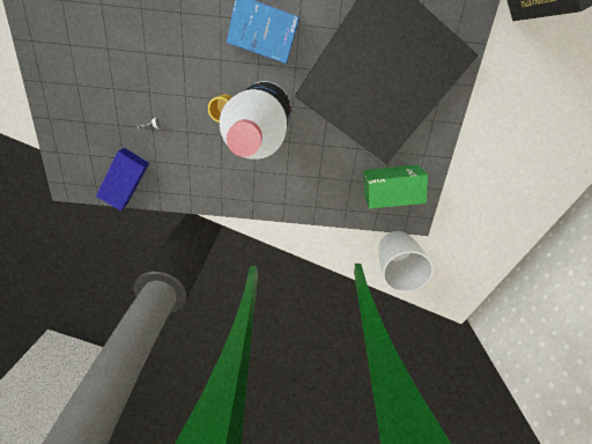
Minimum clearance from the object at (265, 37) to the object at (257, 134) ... 0.027 metres
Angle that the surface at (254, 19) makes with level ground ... 0 degrees
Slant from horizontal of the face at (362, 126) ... 0 degrees
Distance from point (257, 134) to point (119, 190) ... 0.304 metres
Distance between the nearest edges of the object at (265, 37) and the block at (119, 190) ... 0.203 metres
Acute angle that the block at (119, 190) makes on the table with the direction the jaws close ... 52 degrees
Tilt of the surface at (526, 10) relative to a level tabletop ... 90 degrees
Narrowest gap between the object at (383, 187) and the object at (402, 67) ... 0.012 metres
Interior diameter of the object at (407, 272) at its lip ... 0.065 metres
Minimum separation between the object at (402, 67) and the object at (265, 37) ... 0.030 metres
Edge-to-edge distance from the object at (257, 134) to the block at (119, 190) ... 0.157 metres
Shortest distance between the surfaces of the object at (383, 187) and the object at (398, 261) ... 0.057 metres
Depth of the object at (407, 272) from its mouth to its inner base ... 0.069 metres
